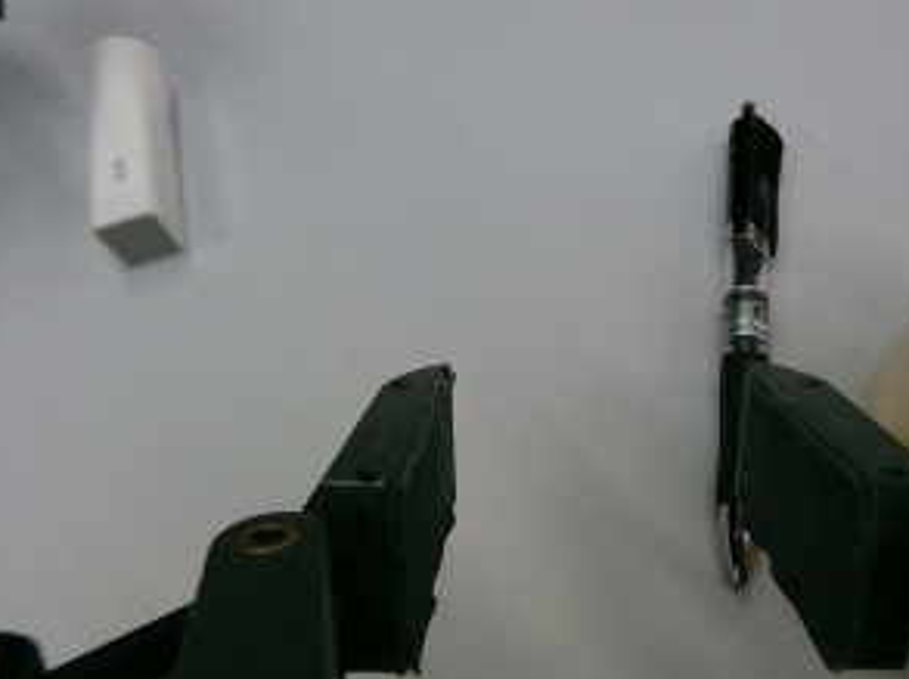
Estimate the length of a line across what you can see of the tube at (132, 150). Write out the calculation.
Actual size ≈ 2.6 cm
Edge pixels: (91, 154), (177, 146)
Size in pixels = sqrt((177 - 91)^2 + (154 - 146)^2) = 86 px
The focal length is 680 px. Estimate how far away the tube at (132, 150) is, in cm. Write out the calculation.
Distance from the camera = focal length * actual size / size in pixels = 680 * 2.6 / 86 = 20.6 cm
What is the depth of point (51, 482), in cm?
17.4
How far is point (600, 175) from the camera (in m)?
0.212
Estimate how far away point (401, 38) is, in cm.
25.9
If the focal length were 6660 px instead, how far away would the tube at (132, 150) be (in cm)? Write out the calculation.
Distance from the camera = focal length * actual size / size in pixels = 6660 * 2.6 / 86 = 201.3 cm
